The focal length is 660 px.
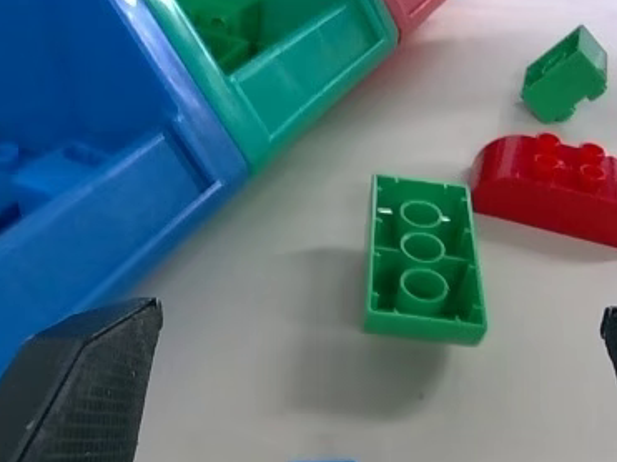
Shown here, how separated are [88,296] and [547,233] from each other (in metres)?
0.165

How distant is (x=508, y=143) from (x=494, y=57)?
11.8cm

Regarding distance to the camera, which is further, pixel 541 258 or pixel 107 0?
pixel 541 258

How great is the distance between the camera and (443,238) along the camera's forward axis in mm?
203

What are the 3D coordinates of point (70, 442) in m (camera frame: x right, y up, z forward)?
(-0.025, -0.022, 0.068)

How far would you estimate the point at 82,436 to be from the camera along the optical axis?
0.071m

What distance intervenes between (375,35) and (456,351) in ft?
0.461

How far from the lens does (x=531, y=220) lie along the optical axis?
24.0cm

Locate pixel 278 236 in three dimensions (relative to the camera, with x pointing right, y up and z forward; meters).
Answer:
(-0.010, -0.002, 0.229)

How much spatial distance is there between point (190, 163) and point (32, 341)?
0.358 feet

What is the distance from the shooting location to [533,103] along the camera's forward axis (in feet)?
0.975

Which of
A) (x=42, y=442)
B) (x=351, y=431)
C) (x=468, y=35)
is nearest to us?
(x=42, y=442)

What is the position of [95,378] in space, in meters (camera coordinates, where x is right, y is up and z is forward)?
(-0.025, -0.017, 0.076)

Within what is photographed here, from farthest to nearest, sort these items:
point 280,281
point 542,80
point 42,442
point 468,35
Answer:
point 468,35
point 542,80
point 280,281
point 42,442

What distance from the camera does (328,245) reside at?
227 mm

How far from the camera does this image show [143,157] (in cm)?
17.2

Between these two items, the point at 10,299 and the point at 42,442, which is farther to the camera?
the point at 10,299

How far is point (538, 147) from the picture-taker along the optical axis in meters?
0.244

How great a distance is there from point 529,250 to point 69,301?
0.518 feet

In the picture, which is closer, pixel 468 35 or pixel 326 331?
pixel 326 331

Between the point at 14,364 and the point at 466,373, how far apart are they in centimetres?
14.4

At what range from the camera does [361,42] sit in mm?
265

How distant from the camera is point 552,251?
23.3 centimetres
